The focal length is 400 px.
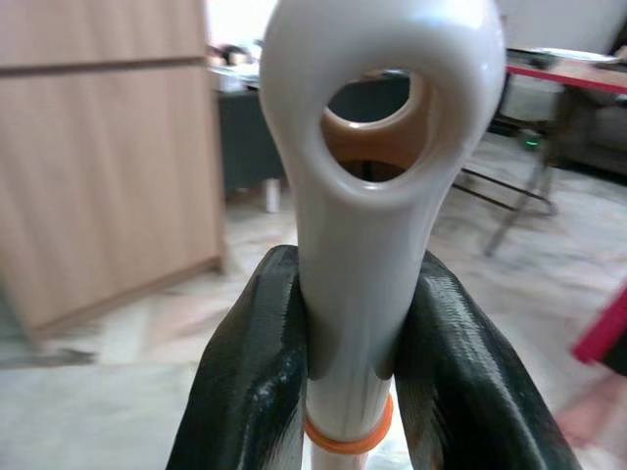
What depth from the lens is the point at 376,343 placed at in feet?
0.236

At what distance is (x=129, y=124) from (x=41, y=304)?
19.47 inches

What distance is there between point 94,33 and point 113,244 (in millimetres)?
498

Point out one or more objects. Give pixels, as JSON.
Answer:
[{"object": "broom handle", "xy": [377, 197]}]

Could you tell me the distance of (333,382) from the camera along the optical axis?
0.080 metres

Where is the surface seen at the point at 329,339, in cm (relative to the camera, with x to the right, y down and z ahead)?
(0.2, 1.9, 7.2)

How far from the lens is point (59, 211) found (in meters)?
0.921

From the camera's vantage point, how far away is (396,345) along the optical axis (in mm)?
76

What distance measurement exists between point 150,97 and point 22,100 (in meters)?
0.253

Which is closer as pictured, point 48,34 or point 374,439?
point 374,439

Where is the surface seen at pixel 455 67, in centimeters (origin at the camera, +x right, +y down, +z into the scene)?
(2.3, -2.7, 6.5)

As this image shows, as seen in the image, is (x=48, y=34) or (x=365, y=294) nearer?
(x=365, y=294)

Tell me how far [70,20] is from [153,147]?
0.997ft

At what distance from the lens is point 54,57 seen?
0.824 metres

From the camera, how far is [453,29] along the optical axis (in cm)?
6.0

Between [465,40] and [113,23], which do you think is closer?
[465,40]

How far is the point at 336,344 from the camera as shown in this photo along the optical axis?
0.072m

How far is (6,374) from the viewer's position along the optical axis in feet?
3.107
